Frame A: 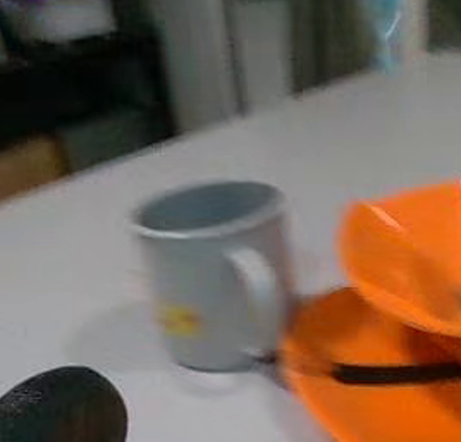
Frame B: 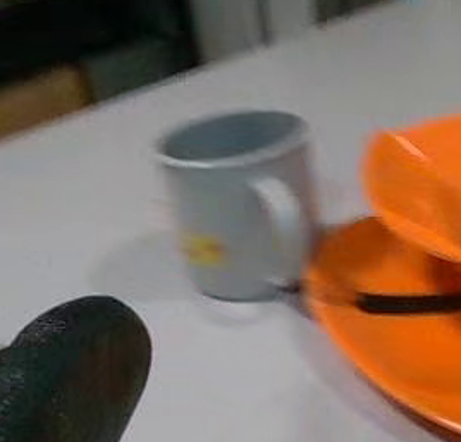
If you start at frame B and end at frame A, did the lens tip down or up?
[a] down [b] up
[b] up

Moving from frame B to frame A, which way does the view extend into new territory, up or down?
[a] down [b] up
[b] up

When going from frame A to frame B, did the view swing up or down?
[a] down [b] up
[a] down

